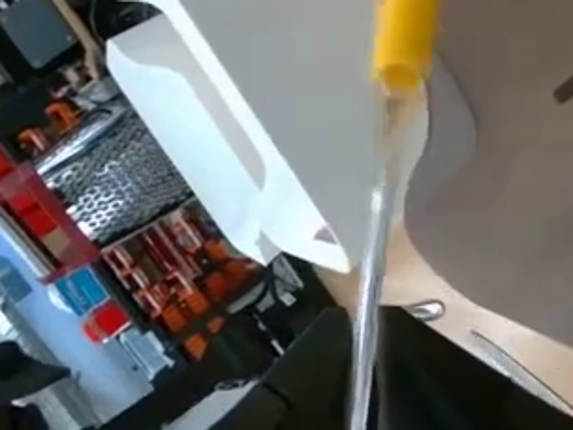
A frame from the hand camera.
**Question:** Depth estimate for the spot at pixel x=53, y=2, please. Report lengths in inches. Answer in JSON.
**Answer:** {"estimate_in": 82.2}

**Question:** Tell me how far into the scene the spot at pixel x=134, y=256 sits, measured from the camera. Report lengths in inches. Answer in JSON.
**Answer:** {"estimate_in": 98.4}

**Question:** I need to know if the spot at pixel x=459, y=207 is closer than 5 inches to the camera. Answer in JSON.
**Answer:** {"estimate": false}

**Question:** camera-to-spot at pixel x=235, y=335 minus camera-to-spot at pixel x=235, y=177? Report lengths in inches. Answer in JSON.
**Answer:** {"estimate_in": 9.7}

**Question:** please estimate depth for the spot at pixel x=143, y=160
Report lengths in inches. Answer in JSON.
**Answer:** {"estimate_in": 23.5}

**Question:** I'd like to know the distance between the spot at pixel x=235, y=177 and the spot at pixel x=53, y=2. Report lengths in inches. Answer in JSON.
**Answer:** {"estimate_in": 74.2}

